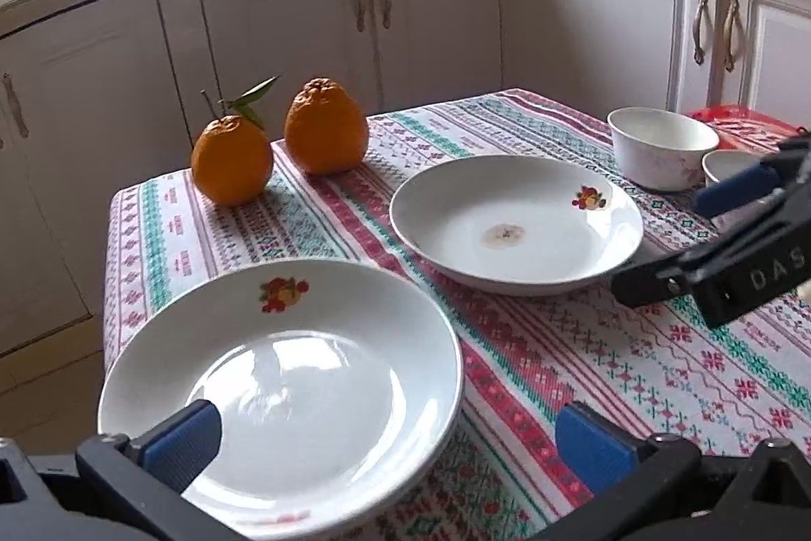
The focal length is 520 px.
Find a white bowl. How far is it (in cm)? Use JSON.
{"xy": [642, 150], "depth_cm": 39.7}
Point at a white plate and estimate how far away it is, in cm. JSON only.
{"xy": [523, 226], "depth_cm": 39.5}
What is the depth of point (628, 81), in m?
0.968
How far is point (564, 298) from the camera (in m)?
0.321
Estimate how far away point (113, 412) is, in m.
0.219
